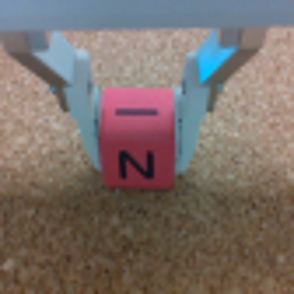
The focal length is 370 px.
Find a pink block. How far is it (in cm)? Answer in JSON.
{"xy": [138, 141], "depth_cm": 16.4}
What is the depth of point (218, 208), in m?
0.177
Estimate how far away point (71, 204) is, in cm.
17.6
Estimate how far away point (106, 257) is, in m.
0.160
